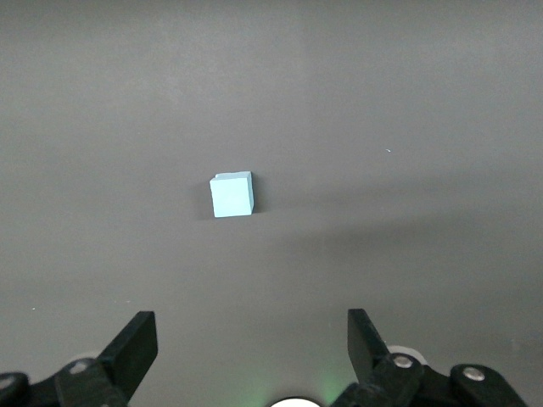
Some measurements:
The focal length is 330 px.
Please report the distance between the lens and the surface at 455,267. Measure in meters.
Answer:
0.592 meters
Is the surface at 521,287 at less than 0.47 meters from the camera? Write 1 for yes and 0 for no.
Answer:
0
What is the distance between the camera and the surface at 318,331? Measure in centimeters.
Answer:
63.1 centimeters
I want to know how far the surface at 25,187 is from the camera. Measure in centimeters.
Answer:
57.0 centimeters
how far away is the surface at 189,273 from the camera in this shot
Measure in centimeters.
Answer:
60.6 centimeters
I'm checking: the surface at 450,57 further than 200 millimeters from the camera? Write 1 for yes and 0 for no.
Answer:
1
